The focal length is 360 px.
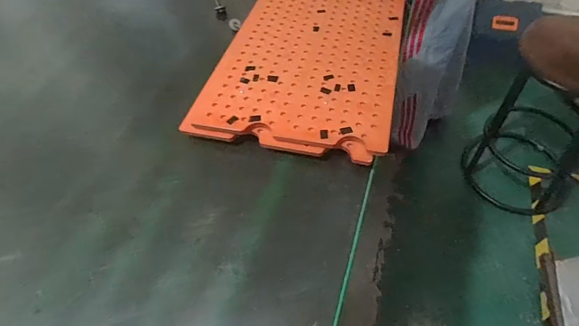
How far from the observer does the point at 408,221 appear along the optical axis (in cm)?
117.0

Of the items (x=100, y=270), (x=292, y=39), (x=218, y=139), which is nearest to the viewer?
(x=100, y=270)

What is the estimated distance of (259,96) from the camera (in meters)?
0.483

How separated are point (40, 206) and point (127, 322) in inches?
7.56

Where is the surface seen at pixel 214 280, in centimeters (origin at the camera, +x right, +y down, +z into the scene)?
(-7.5, 11.9, 37.8)

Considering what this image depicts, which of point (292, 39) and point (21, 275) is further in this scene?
point (292, 39)

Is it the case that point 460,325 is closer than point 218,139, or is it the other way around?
point 218,139

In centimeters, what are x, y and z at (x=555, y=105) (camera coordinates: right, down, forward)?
(81.1, -17.6, 102.0)

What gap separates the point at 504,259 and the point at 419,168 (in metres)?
0.375

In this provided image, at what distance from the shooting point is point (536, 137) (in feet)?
3.832

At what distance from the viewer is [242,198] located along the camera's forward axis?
0.424m

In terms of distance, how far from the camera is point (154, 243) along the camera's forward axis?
15.99 inches

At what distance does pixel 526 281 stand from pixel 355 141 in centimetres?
87.2

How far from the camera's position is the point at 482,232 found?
1.097m

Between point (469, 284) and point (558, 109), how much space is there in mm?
589

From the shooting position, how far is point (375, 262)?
3.612 ft

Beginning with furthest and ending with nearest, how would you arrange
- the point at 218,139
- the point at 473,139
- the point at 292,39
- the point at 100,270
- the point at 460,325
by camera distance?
the point at 473,139 → the point at 460,325 → the point at 292,39 → the point at 218,139 → the point at 100,270

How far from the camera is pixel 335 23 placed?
0.565 m

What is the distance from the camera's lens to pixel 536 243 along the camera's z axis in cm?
101.3

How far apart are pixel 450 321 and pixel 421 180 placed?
0.444 metres

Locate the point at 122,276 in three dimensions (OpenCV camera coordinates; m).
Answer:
(-0.170, 0.115, 0.387)

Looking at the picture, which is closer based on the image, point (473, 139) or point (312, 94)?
point (312, 94)

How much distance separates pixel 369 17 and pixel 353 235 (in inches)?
14.63
